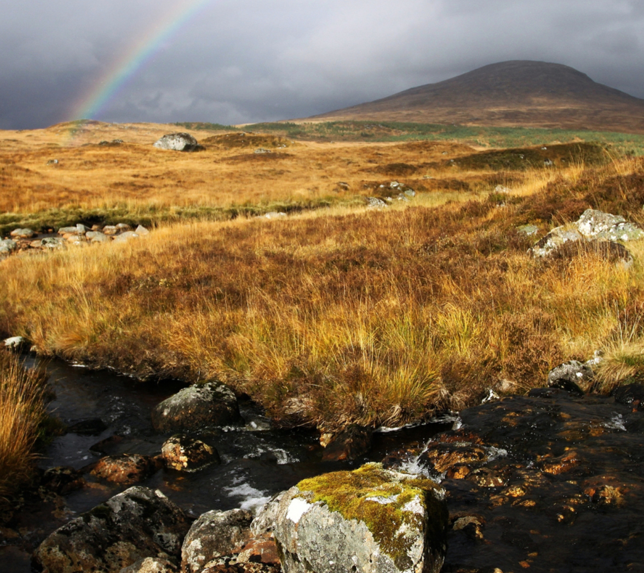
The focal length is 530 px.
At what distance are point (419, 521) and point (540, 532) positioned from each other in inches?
45.3

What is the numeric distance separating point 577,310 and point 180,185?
31831 mm

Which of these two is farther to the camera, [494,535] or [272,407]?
[272,407]

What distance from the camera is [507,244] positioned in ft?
35.8

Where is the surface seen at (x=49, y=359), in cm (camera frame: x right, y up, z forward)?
(-468, -126, 903)

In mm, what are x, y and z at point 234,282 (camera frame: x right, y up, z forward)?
(-1679, 67, 10169)

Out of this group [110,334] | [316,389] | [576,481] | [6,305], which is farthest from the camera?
[6,305]

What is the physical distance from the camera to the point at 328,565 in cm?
257

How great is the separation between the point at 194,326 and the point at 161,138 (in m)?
59.2

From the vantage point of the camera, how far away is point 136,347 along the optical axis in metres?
8.23

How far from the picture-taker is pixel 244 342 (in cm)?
717

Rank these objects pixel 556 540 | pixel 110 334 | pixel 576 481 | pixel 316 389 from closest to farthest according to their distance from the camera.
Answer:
1. pixel 556 540
2. pixel 576 481
3. pixel 316 389
4. pixel 110 334

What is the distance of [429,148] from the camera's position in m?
57.6

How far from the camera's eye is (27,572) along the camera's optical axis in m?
3.56

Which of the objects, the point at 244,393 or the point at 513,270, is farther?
the point at 513,270

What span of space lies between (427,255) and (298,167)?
36.2 meters

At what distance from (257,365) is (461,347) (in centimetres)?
251

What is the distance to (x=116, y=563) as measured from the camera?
3501mm

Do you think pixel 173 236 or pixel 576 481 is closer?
pixel 576 481

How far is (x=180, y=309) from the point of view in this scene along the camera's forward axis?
900 centimetres

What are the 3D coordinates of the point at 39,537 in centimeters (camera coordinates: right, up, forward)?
(-217, -192, 401)

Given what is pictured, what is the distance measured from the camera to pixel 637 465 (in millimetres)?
3889

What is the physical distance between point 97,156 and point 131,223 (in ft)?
102
